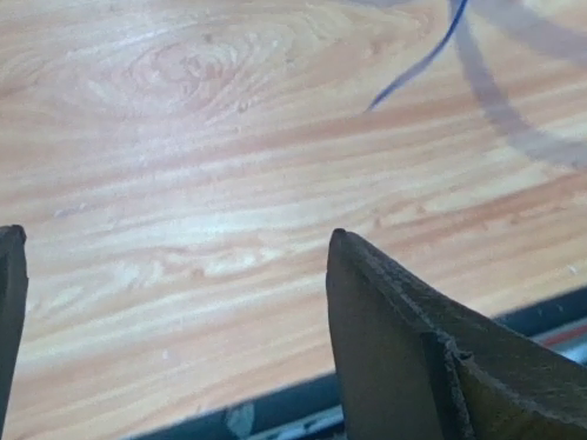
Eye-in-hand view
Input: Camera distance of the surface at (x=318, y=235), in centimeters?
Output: 36.7 cm
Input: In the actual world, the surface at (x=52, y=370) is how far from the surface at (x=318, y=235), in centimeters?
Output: 13.5 cm
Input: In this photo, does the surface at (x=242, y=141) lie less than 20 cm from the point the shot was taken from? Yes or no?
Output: no
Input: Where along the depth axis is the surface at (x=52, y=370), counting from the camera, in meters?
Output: 0.326 m
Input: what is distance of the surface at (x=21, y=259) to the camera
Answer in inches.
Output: 5.4 in
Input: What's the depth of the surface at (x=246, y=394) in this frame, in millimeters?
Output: 380 mm
